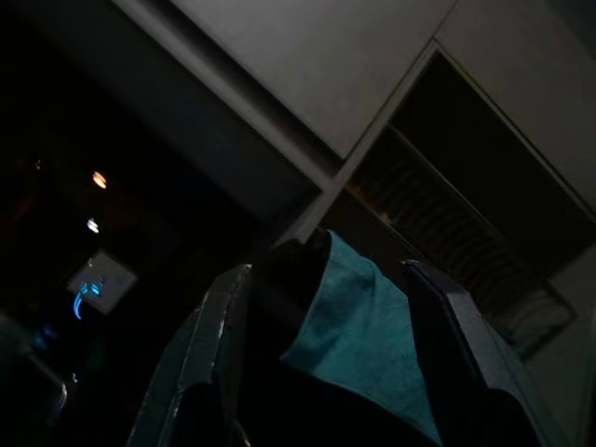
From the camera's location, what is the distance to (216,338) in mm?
78

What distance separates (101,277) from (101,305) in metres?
0.055

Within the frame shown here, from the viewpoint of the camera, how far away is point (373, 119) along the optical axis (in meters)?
0.657

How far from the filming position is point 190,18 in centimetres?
55.2

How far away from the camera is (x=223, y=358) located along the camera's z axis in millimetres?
79

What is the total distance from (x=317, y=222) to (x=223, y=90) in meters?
0.245

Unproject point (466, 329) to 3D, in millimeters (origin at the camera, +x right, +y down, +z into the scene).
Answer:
(35, 24, 79)

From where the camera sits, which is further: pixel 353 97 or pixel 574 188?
pixel 574 188

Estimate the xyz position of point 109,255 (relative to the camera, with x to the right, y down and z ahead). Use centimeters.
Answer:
(-39.0, 8.5, 76.7)

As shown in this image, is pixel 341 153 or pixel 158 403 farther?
pixel 341 153

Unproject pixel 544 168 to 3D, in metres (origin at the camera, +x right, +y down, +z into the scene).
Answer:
(0.605, -0.113, 0.932)

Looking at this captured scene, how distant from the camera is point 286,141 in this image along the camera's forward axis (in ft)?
1.928

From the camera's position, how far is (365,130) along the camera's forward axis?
2.103 ft

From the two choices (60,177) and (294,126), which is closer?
(294,126)

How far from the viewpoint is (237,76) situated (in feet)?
1.890

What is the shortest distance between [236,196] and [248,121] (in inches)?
12.71

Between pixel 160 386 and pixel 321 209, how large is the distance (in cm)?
53.5

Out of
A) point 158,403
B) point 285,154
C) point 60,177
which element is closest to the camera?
point 158,403

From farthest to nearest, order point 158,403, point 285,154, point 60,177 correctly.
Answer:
1. point 60,177
2. point 285,154
3. point 158,403

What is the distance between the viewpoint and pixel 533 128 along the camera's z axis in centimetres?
91.6

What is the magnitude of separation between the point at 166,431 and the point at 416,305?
0.221 ft

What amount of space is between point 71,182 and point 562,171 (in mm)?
1156

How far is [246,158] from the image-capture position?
68.1 centimetres
